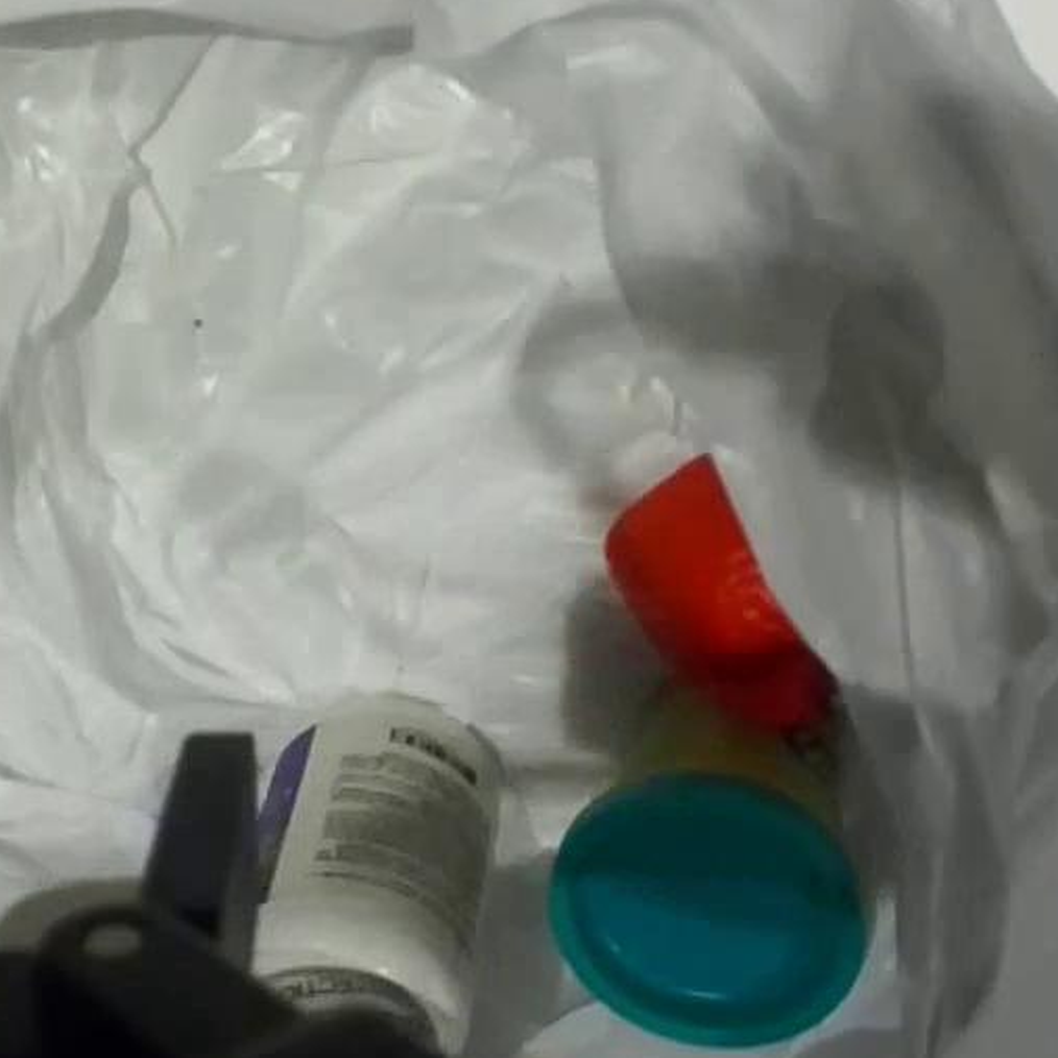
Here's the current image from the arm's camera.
Prompt: Which side of the teal lid do I nudge, right or left, so it ends up farther from the middle of the image?
Response: left

Prompt: After rotating the photo 90 degrees counterclockwise, is the teal lid lower or higher than the white bottle seen at (389, 781)?
Response: higher

